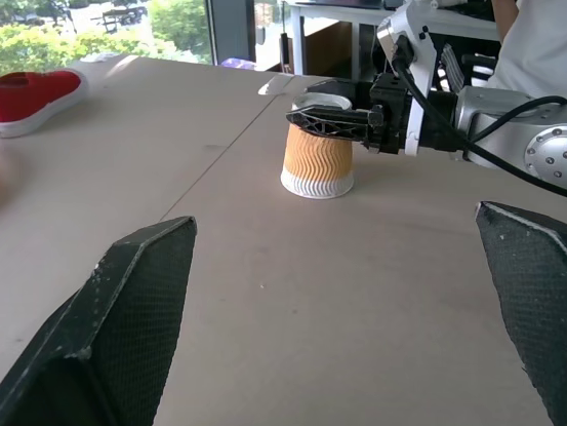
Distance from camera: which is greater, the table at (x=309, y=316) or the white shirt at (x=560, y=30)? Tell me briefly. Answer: That's the white shirt.
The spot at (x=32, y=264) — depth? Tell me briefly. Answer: 33cm, roughly.
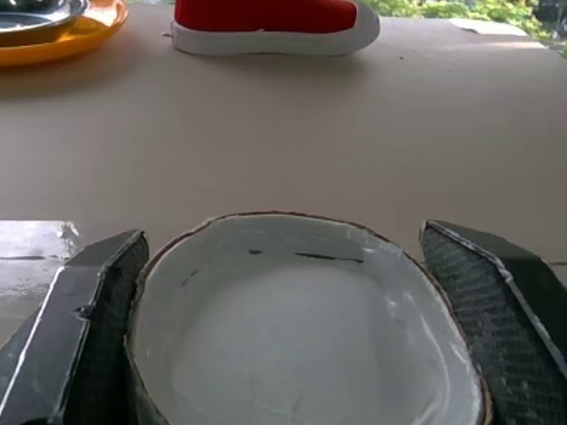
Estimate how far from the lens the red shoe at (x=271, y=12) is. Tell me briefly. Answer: I'd estimate 46cm.
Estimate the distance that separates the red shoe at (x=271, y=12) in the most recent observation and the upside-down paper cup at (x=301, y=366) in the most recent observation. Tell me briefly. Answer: Looks like 42cm.
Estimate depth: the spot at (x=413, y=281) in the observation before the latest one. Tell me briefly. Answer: It's about 31cm away.
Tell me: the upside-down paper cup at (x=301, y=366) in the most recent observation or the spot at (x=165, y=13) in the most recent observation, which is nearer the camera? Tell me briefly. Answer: The upside-down paper cup at (x=301, y=366) in the most recent observation is closer.
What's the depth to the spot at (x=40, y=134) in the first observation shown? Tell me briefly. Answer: 52cm.
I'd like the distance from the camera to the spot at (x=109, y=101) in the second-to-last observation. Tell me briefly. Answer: It's roughly 61cm from the lens.
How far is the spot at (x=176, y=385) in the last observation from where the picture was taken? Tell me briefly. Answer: That's 7cm.
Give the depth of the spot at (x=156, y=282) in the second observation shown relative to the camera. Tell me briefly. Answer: I'd say 8cm.
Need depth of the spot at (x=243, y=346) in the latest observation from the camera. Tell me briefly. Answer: The depth is 8cm.
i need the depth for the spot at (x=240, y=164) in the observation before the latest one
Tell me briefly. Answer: It's about 46cm away.
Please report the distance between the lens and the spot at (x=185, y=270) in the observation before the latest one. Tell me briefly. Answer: That's 9cm.
